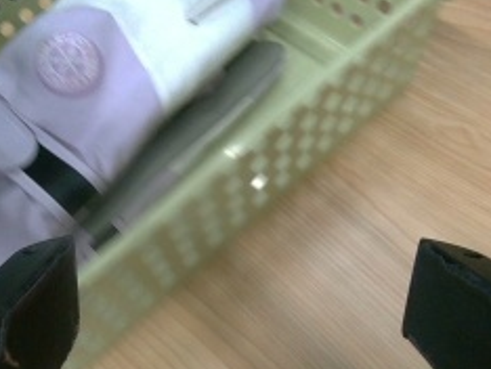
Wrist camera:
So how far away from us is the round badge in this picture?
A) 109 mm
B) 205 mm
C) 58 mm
B
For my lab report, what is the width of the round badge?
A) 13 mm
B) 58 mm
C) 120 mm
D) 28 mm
D
